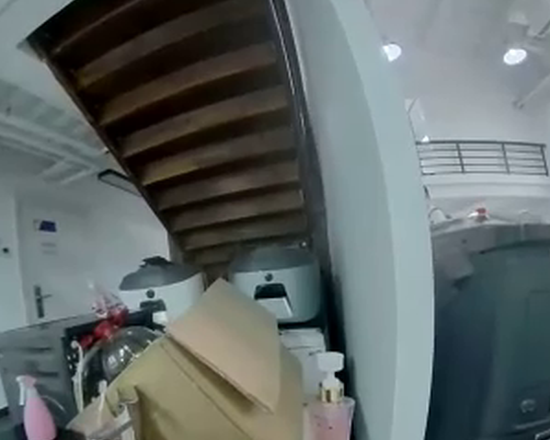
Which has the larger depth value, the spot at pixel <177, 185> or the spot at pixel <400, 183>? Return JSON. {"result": "spot at pixel <177, 185>"}
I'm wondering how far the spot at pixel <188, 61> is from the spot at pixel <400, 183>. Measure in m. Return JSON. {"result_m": 1.48}
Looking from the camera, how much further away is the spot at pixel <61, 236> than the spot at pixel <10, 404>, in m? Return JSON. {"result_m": 1.78}
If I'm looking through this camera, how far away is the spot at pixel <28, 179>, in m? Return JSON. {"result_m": 2.16}
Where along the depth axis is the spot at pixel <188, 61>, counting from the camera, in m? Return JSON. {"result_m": 1.61}
